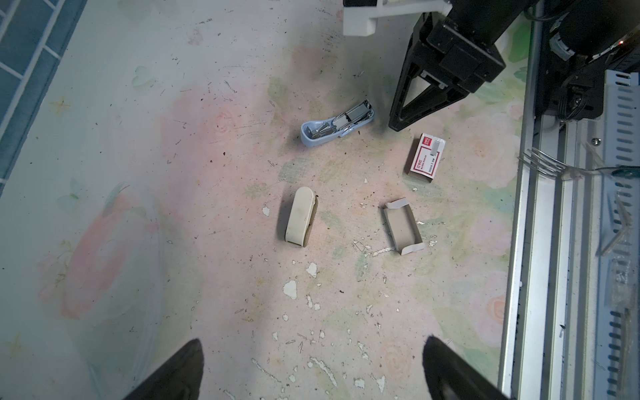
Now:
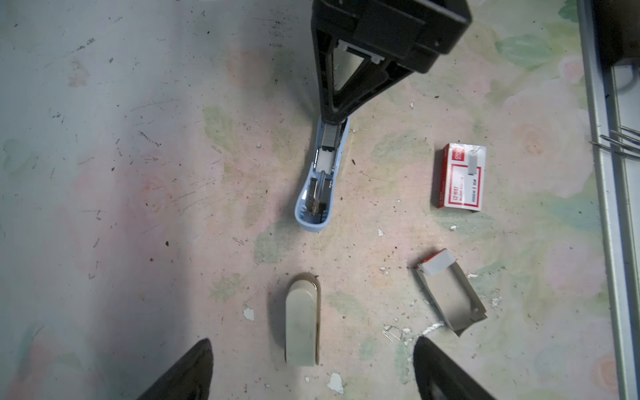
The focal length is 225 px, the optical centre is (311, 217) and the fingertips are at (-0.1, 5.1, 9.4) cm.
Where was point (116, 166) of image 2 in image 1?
[204, 98]
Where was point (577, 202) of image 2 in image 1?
[501, 193]
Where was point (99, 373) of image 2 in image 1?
[157, 224]
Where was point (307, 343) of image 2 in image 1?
[302, 223]
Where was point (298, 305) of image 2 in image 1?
[302, 196]
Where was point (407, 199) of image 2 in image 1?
[388, 164]
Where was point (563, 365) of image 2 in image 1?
[468, 296]
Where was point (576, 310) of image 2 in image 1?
[485, 262]
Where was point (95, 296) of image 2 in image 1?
[168, 175]
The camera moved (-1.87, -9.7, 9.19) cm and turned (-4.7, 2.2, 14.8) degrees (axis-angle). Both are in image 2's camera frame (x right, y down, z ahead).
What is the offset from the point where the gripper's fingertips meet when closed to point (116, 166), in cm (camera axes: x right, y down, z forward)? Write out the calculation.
Match in image 1: (204, 98)
Lens distortion: small, but non-square pixels can throw off triangulation
Estimated depth: about 22.4 cm
Right of the camera: about -19.4 cm
Down from the camera: about -4.9 cm
Offset = (right, down, depth) - fingertips = (-19.4, -4.9, 22.4) - (-0.1, 5.1, 9.4) = (-19.3, -10.0, 13.0) cm
Between the fingers? no
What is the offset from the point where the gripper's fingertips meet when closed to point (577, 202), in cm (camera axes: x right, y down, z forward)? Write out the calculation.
Match in image 1: (501, 193)
Lens distortion: small
Corrected for the turn = (501, 193) rotated by (4.7, -2.2, -14.8) degrees = (476, 129)
Shift in x = 476 - 577 = -101 px
Pixels from centre = 476 - 311 = 165 px
Depth = (focal length * move right - pixels from centre * move ahead) / shift = (225 * (-1.87) - 165 * 9.19) / (-101) = (-420.75 - 1516.35) / (-101) = -1937.1 / (-101) = 19.2 cm
Right of the camera = (x - centre x) * depth / focal length = (577 - 311) * 19.2 / 225 = 22.7 cm
Down from the camera = (y - centre y) * depth / focal length = (202 - 217) * 19.2 / 225 = -1.3 cm
Offset = (right, down, depth) - fingertips = (22.7, -1.3, 19.2) - (-0.1, 5.1, 9.4) = (22.8, -6.4, 9.8) cm
Between the fingers? no
